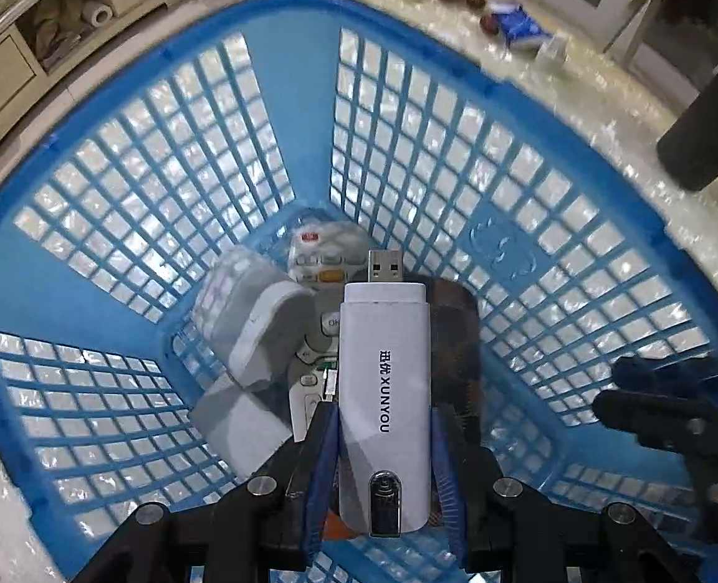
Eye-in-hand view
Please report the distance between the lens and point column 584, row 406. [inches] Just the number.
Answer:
6.3
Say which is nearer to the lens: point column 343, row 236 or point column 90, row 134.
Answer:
point column 90, row 134
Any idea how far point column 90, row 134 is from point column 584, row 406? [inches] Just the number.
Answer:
9.7
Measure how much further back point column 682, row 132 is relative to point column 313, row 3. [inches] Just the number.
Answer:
4.4
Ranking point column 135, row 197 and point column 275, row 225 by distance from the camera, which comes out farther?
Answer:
point column 275, row 225
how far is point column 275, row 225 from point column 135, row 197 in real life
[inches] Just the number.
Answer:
3.8
